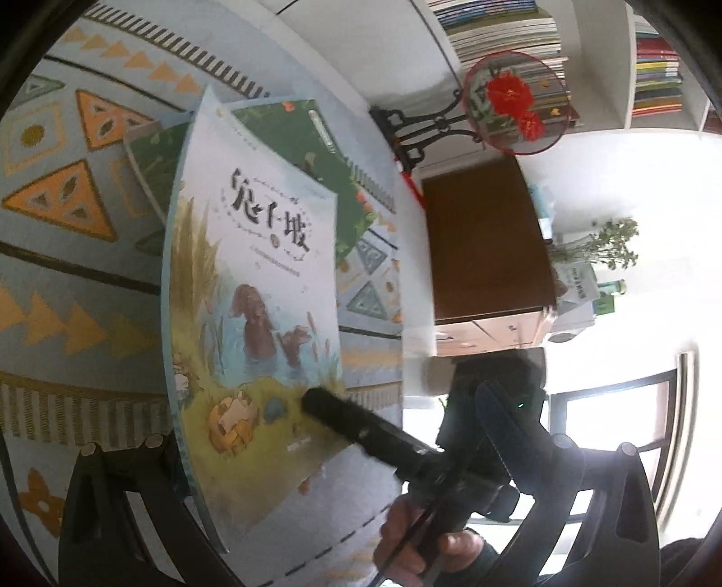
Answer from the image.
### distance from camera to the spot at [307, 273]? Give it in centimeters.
approximately 20.7 cm

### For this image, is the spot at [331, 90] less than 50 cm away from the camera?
yes

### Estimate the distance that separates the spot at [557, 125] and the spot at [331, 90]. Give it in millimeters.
approximately 398 mm

